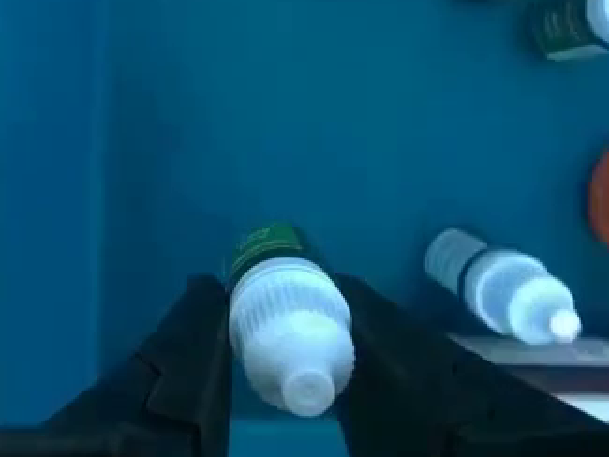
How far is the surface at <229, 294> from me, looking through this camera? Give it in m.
0.095 m.
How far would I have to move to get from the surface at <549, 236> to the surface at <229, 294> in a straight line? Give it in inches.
4.6 in.
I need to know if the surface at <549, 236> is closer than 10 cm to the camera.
No.
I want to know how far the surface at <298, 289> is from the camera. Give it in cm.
8.6 cm.
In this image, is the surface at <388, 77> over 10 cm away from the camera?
Yes.
